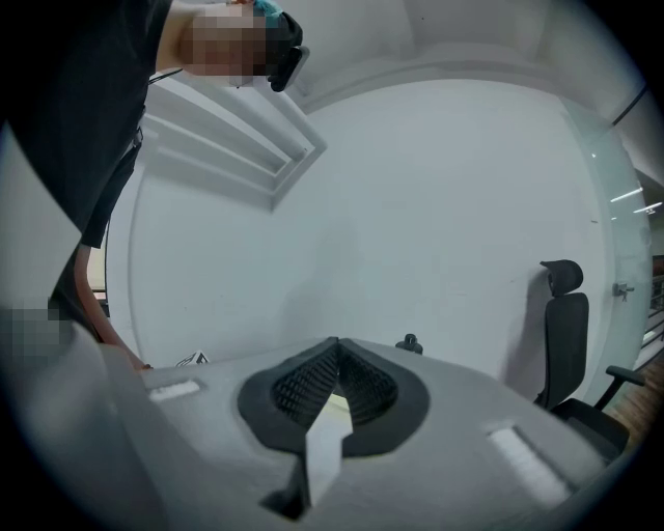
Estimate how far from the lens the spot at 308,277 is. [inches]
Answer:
41.7 inches
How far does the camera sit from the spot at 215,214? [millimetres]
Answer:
875 millimetres
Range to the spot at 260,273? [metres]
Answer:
1.180 metres
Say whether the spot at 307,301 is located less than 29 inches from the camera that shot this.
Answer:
no
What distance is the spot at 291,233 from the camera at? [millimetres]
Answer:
1149 millimetres
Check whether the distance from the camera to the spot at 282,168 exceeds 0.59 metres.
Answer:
yes
